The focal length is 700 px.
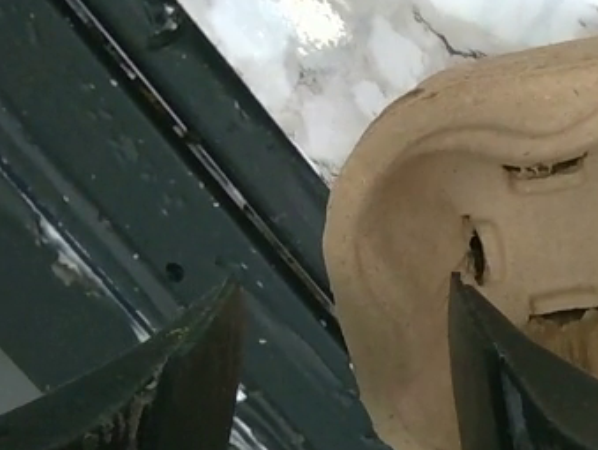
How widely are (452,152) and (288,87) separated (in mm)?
97

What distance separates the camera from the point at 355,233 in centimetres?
15.1

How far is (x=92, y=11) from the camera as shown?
0.26 meters

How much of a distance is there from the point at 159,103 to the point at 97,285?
7.6cm

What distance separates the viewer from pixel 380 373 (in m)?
0.16

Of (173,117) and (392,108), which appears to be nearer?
(392,108)

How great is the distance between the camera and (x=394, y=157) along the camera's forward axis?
0.14 meters

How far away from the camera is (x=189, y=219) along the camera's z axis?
10.49 inches

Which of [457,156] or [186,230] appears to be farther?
[186,230]

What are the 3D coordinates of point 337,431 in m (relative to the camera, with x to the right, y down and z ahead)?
(0.016, 0.083, 0.280)

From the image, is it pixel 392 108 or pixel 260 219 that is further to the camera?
pixel 260 219

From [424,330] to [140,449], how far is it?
0.302ft

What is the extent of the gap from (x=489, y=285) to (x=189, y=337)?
0.10m

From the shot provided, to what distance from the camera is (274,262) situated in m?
0.27

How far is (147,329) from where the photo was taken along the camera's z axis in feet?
0.93

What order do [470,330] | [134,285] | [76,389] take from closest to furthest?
[76,389] < [470,330] < [134,285]

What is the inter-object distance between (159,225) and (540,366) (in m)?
0.20

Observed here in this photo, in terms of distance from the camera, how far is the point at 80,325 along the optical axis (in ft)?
0.95

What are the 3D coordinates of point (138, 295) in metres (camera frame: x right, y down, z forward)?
(-0.063, 0.028, 0.283)

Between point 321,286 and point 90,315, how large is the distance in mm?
95

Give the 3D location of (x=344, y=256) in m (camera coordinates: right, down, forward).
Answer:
(0.010, 0.007, 0.154)

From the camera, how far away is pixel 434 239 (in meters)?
0.17

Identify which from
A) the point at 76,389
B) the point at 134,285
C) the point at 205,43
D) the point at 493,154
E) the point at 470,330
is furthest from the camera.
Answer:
the point at 134,285
